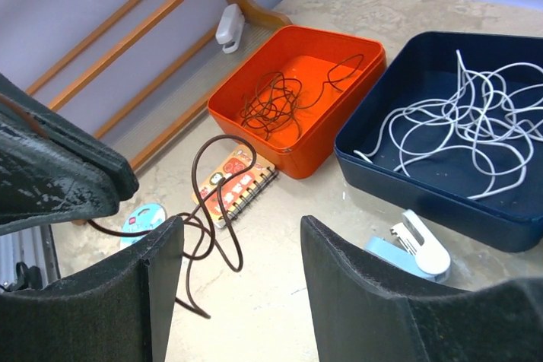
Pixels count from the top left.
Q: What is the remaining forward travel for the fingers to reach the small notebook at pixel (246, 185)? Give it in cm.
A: 18.4
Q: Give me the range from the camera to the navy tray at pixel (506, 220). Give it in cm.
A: 23.9
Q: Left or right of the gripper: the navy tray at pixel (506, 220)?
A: right
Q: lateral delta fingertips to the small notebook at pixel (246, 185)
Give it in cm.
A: 0.4 to the right
